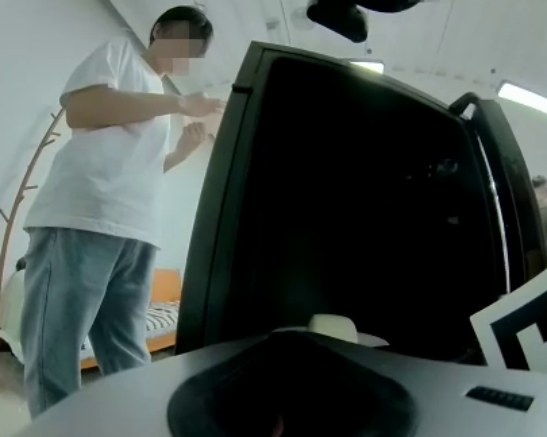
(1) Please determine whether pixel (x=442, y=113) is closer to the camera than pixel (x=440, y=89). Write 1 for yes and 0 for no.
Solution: 1
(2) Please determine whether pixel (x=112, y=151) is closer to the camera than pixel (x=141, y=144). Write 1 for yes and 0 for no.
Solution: 1
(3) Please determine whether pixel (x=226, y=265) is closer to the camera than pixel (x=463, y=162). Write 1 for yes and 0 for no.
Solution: 1
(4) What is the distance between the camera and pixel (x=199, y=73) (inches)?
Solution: 81.5 inches
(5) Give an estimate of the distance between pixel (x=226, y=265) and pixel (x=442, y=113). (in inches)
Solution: 13.9 inches
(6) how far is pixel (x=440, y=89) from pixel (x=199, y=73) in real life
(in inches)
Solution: 105.7 inches
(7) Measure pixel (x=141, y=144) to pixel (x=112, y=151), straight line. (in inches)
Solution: 3.1 inches
